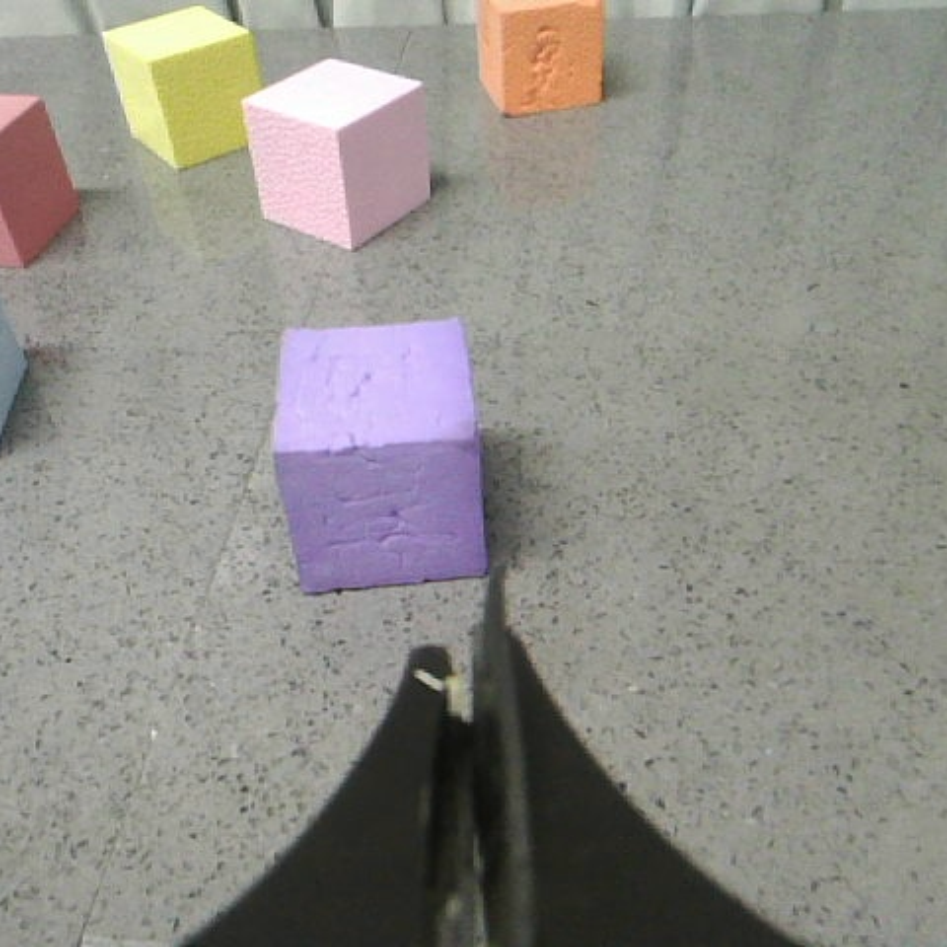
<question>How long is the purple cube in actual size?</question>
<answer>8.1 cm</answer>
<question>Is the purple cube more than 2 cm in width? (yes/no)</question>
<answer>Yes</answer>
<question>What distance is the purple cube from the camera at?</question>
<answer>27.1 cm</answer>
